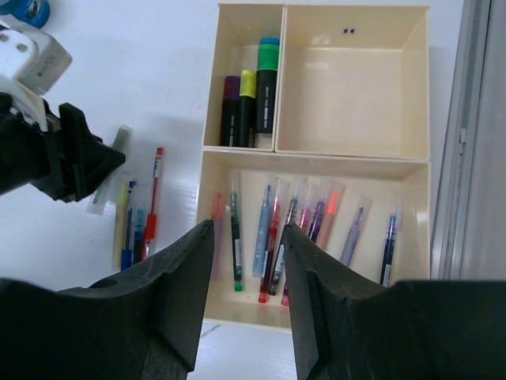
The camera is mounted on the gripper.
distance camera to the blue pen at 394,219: 34.8 cm
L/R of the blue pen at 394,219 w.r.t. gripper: Right
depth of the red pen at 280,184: 36.8 cm
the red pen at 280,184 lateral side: Right
